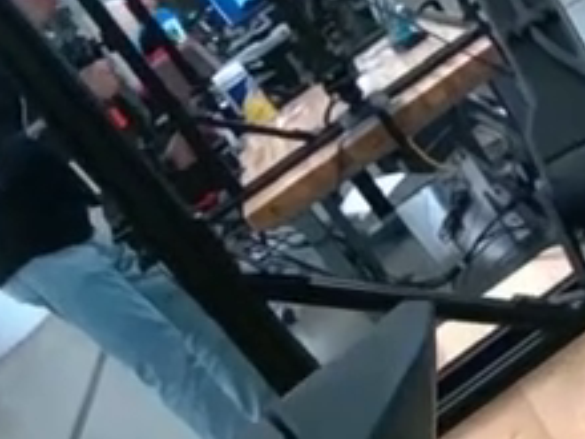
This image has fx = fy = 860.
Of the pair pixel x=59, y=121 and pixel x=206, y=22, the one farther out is pixel x=206, y=22.
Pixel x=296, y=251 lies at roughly 2.32m from the camera.
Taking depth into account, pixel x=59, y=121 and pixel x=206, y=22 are 3.20m apart.
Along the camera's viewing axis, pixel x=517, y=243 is 2.60m out.
